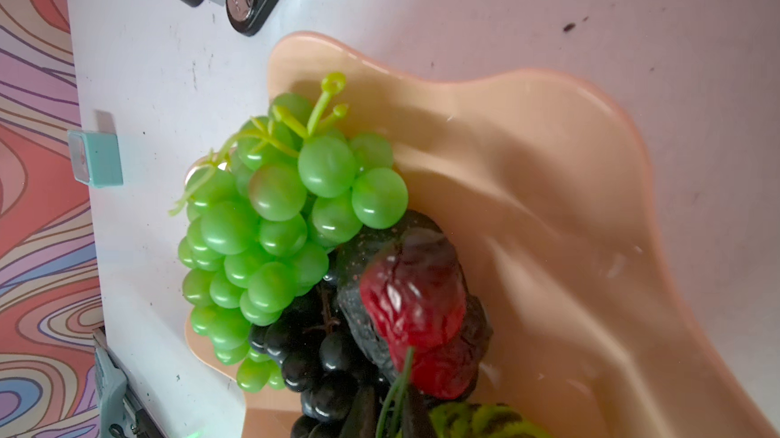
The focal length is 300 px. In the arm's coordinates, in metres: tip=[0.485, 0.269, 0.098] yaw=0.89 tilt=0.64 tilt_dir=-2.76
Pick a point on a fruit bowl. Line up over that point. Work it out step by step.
Fruit bowl: at (671, 431)
Spot straight below the gripper: (467, 308)
Offset right in the picture ≈ 0.073 m
Offset up in the picture ≈ 0.002 m
Picture right, in the arm's axes = (cos(yaw), sin(yaw)) = (cos(0.89), sin(0.89)) = (0.629, 0.777)
Picture up, in the arm's axes = (-sin(yaw), cos(yaw)) = (-0.777, 0.629)
Move = offset right × picture right + offset up × picture up = 0.073 × (0.629, 0.777) + 0.002 × (-0.777, 0.629) = (0.044, 0.058) m
New position = tip + move = (0.485, 0.269) + (0.044, 0.058) = (0.529, 0.327) m
Distance to move = √(0.044² + 0.058²) = 0.073 m
Lined up before moving (within 0.02 m)? 0.073 ≥ 0.02, so no
